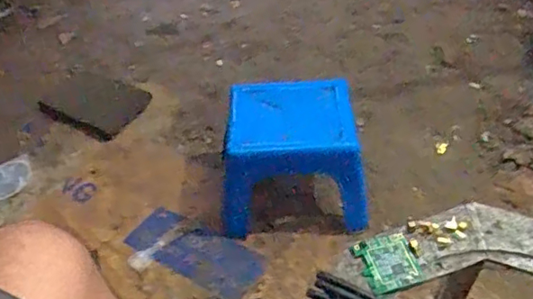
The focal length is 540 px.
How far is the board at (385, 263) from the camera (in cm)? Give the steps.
Endpoints: (373, 237), (399, 289)
Physical span ≈ 6.5 cm
Span in the image = √((399 - 373)² + (289 - 237)²) = 58 px
Depth = focal length × physical span / span in the image = 540 × 6.5 / 58 = 60.5 cm
